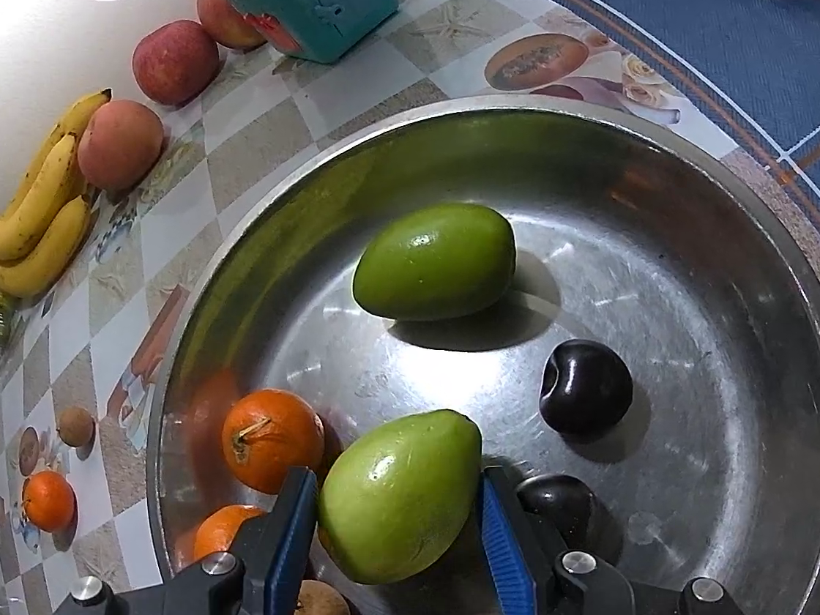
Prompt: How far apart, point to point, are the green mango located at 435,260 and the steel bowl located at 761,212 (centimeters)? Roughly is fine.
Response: 10

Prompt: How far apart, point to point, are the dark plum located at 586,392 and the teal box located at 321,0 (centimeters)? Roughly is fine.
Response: 24

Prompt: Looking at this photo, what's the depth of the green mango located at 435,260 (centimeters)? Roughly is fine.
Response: 13

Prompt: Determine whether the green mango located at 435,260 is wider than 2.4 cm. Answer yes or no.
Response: Yes

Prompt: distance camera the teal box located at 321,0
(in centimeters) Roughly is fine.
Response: 18

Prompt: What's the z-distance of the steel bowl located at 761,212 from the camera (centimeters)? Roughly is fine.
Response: 9

